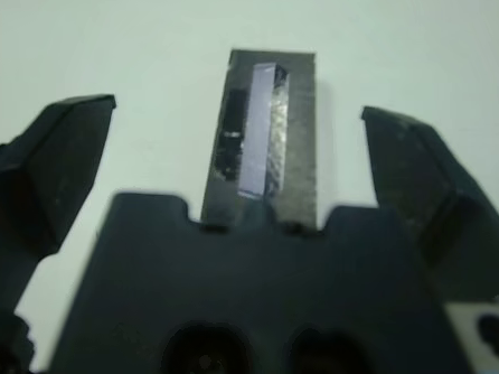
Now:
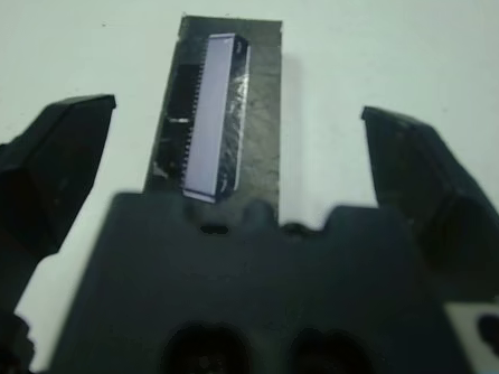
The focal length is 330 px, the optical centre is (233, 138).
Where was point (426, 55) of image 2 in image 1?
[444, 82]
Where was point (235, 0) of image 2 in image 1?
[274, 35]
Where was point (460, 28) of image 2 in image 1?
[475, 58]
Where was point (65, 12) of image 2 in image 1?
[133, 45]
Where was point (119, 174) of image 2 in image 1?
[181, 178]
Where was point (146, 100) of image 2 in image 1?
[201, 118]
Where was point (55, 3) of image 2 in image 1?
[124, 38]
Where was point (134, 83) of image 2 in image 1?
[192, 104]
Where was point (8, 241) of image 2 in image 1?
on the gripper
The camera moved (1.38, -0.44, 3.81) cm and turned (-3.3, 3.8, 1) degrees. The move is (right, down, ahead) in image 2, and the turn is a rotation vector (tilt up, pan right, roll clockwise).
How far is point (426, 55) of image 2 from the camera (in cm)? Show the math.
Match in image 1: (444, 82)
Lens distortion: small
Corrected for the turn = (444, 82) rotated by (3.3, -3.8, -1) degrees = (415, 61)
Shift in x = 415 - 426 = -11 px
Pixels from centre = 415 - 233 = 182 px
Depth = (focal length * move right - pixels from centre * move ahead) / shift = (330 * 1.38 - 182 * 3.81) / (-11) = (455.4 - 693.42) / (-11) = -238.02 / (-11) = 21.6 cm
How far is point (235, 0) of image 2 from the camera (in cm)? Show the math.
Match in image 1: (274, 35)
Lens distortion: small
Corrected for the turn = (274, 35) rotated by (3.3, -3.8, -1) degrees = (251, 14)
Shift in x = 251 - 235 = 16 px
Pixels from centre = 251 - 233 = 18 px
Depth = (focal length * move right - pixels from centre * move ahead) / shift = (330 * 1.38 - 18 * 3.81) / 16 = (455.4 - 68.58) / 16 = 386.82 / 16 = 24.2 cm
